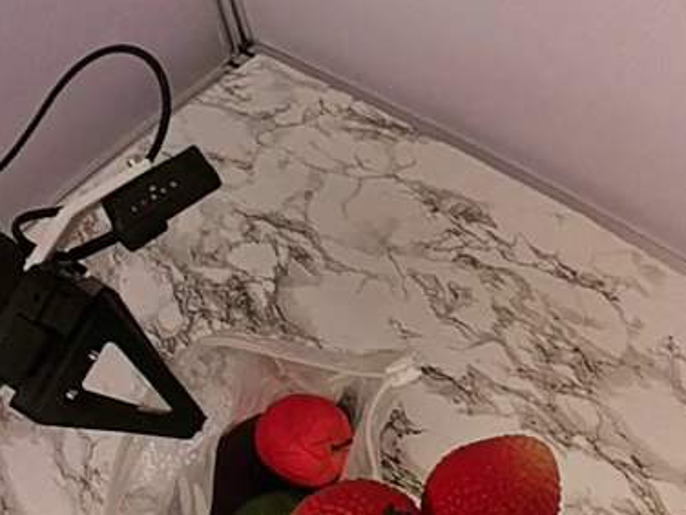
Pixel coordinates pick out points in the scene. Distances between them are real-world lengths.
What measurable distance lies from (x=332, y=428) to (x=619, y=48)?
0.38m

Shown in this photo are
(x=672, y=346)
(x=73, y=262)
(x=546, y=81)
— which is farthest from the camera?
(x=546, y=81)

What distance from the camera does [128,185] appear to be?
10.50 inches

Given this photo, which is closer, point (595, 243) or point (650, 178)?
point (650, 178)

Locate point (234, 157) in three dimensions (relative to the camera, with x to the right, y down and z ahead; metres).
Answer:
(-0.129, -0.117, 0.732)

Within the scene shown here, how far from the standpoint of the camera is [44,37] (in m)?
0.67

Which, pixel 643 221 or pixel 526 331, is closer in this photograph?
pixel 526 331

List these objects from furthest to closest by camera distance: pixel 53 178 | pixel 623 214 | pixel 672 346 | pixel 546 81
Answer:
pixel 53 178 > pixel 623 214 > pixel 546 81 > pixel 672 346

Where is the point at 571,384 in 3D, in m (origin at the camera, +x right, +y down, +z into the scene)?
(0.196, 0.110, 0.510)

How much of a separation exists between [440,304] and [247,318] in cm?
18.3

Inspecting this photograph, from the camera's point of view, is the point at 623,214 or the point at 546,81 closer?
the point at 546,81

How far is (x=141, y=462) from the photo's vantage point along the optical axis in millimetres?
294

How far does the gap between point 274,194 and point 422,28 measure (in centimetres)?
24.2

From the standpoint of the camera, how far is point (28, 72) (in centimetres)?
67.7

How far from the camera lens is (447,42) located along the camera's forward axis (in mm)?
625

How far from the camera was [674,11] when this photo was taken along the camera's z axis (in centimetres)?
41.5

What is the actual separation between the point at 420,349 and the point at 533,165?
252 millimetres

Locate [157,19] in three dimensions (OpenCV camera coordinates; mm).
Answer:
(-252, -322, 788)

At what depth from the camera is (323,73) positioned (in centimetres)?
81.7

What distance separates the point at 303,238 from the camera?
643 millimetres

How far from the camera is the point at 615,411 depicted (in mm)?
488

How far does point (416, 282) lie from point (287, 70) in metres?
0.38

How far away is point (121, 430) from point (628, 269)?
48.3cm
